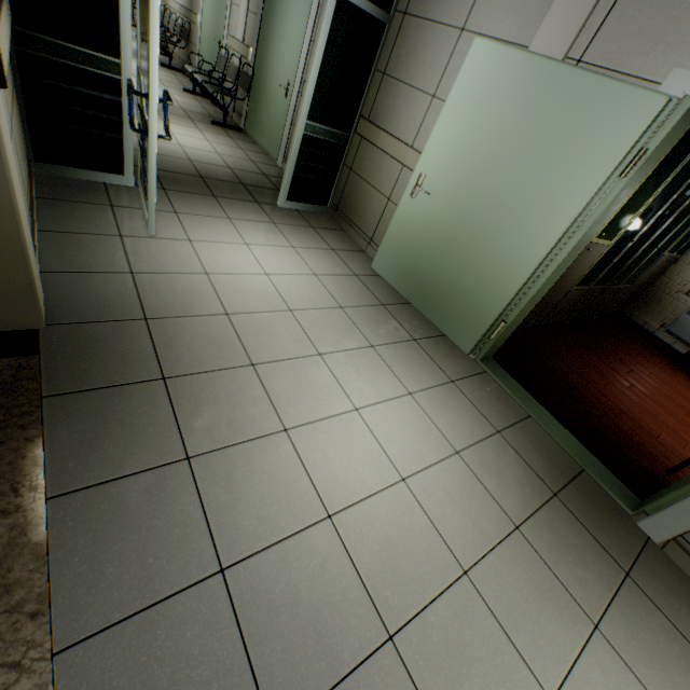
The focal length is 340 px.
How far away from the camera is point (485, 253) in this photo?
111 inches

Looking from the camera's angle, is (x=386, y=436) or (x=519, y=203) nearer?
(x=386, y=436)

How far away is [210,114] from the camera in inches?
251

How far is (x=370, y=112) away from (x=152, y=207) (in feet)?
8.60

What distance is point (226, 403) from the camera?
6.15 feet

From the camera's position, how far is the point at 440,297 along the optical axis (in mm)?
3213

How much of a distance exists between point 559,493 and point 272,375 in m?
2.02

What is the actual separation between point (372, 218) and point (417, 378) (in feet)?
7.26

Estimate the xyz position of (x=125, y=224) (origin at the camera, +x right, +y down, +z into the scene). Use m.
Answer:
(-1.77, -0.97, 2.79)

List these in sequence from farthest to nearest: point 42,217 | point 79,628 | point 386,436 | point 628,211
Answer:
point 628,211
point 42,217
point 386,436
point 79,628

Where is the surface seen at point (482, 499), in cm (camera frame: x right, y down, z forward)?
(80, 90, 201)

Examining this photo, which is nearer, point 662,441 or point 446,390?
point 446,390

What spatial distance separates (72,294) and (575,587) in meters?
3.24

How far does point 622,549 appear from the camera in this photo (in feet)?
6.91

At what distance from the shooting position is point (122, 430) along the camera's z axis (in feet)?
5.16

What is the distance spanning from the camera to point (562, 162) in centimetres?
233

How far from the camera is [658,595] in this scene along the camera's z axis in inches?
76.6

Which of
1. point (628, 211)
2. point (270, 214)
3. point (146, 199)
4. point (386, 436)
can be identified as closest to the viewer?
point (386, 436)

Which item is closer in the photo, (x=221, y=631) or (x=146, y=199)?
(x=221, y=631)

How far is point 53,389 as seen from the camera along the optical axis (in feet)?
5.24

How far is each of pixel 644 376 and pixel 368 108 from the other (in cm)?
467

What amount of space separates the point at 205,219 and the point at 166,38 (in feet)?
28.5

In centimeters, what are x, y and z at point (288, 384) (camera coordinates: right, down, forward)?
(-35, 24, 214)
